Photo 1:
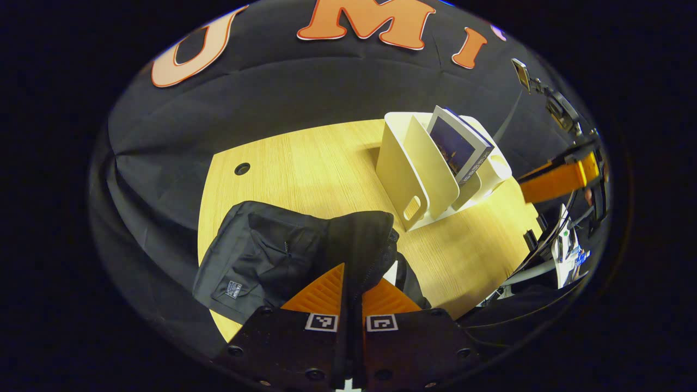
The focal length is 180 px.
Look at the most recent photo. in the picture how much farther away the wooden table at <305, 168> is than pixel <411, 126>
114 millimeters

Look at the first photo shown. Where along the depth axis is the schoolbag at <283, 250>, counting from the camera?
325 millimeters

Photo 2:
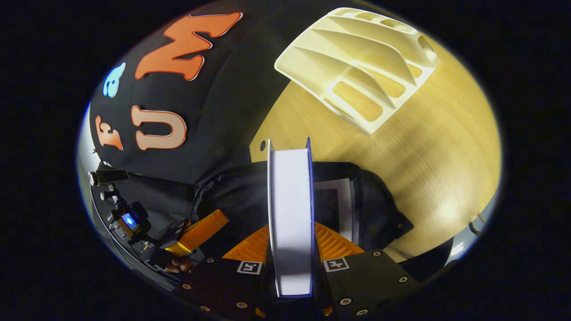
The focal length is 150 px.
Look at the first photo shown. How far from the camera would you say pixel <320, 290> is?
98 millimeters

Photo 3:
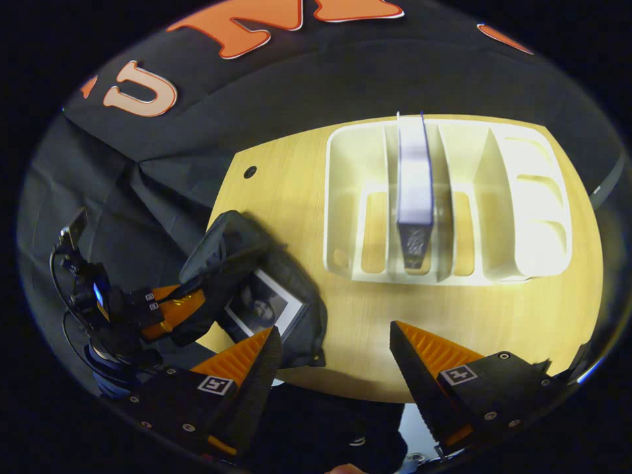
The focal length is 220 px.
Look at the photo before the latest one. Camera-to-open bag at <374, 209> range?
191 millimeters

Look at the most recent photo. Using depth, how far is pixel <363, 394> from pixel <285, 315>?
241 millimeters

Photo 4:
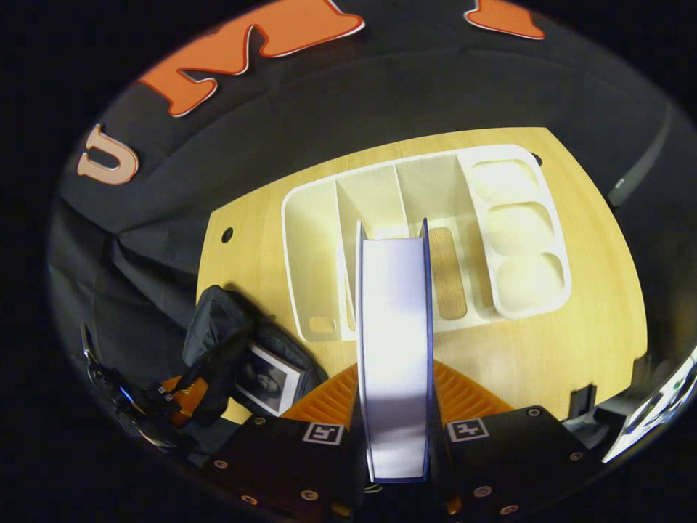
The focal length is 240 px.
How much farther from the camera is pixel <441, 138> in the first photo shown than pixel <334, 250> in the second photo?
264 millimeters

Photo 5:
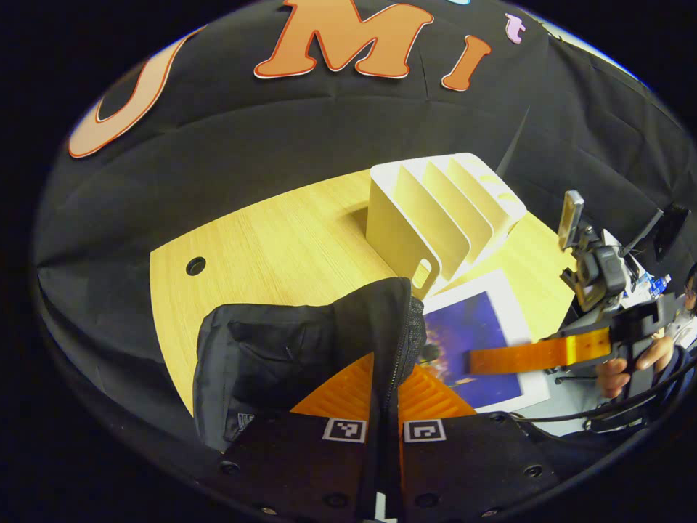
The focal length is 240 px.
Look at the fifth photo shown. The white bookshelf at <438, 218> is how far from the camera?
425 millimeters

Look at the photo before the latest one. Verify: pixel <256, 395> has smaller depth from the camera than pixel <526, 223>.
no

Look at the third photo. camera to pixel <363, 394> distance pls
288 millimeters

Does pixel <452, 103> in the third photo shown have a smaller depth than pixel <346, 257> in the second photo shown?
no

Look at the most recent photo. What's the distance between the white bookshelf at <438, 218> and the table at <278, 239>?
369 millimeters

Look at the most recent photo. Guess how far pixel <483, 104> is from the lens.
581 millimeters

